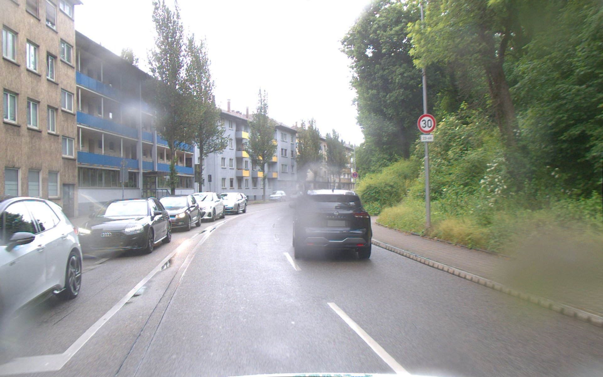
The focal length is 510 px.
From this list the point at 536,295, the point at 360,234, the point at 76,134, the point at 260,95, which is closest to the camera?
the point at 536,295

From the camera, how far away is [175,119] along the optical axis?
40400mm

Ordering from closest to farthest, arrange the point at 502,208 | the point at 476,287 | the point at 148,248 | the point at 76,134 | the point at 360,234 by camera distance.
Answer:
the point at 476,287, the point at 360,234, the point at 148,248, the point at 502,208, the point at 76,134

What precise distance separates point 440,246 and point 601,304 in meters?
6.78

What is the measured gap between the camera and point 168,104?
132 ft

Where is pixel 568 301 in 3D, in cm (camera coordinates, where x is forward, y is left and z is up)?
(686, -354, -150)

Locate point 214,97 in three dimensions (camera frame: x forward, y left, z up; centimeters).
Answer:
(4727, 855, 778)

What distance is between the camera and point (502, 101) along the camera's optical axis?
589 inches

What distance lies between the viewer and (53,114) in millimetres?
28604

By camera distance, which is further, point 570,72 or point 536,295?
point 570,72

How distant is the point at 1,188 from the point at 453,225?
20.1 m

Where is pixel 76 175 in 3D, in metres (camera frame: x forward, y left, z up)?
(31.57, 14.31, 0.58)

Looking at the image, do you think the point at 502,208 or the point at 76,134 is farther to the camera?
the point at 76,134

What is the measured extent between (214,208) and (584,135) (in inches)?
701

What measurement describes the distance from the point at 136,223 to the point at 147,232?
1.17 feet

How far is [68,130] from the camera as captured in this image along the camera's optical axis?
3062cm

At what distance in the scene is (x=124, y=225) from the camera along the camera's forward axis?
41.5 feet

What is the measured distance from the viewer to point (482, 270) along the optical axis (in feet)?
31.7

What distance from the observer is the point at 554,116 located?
14384 millimetres

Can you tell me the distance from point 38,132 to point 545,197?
80.5 feet

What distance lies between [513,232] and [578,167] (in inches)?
246

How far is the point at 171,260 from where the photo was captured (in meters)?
11.9

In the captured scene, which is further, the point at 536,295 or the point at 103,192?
the point at 103,192
